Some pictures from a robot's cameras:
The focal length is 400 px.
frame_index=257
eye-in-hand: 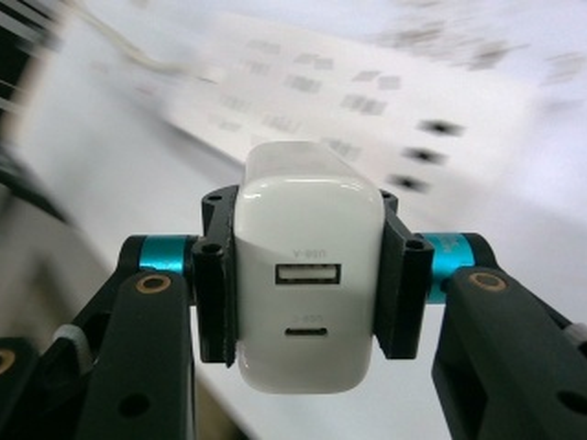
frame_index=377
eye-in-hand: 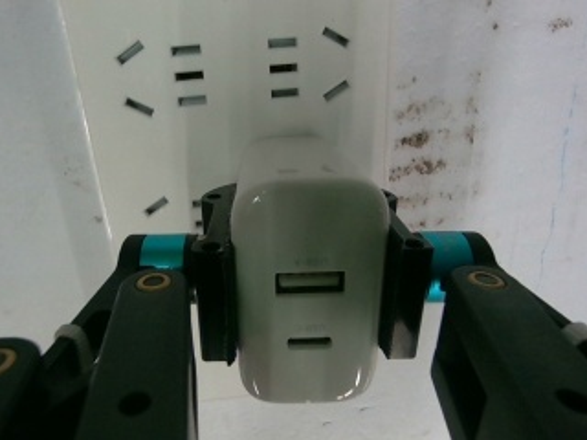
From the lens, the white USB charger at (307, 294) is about 8.1 centimeters away.
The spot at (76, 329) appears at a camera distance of 6.6 centimeters.
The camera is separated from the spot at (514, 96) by 15.2 centimeters.
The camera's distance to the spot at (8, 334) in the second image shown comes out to 14.9 centimeters.
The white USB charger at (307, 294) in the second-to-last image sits 9.1 centimeters from the camera.
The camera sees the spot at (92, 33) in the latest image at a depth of 9.5 centimeters.
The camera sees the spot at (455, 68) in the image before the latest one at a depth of 18.4 centimeters.
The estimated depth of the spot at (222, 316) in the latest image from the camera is 8.0 centimeters.
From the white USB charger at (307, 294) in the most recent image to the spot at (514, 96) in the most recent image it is 12.1 centimeters.
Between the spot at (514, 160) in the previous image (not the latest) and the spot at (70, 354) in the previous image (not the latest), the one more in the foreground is the spot at (70, 354) in the previous image (not the latest).
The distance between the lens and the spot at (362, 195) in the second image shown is 7.6 centimeters.
